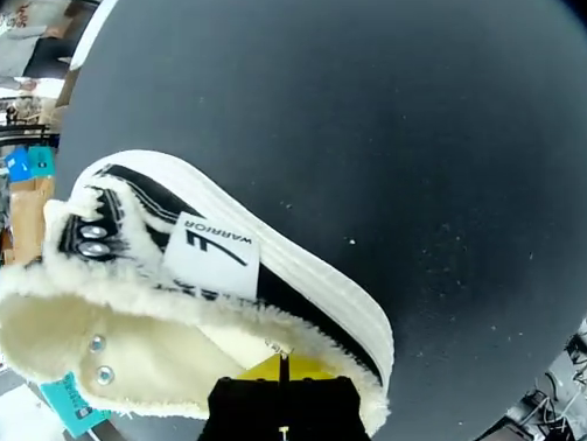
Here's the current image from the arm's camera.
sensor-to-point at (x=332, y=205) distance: 118 mm
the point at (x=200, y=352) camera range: 116 mm
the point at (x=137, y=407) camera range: 73 mm
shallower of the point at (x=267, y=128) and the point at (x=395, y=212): the point at (x=395, y=212)
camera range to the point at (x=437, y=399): 98 mm
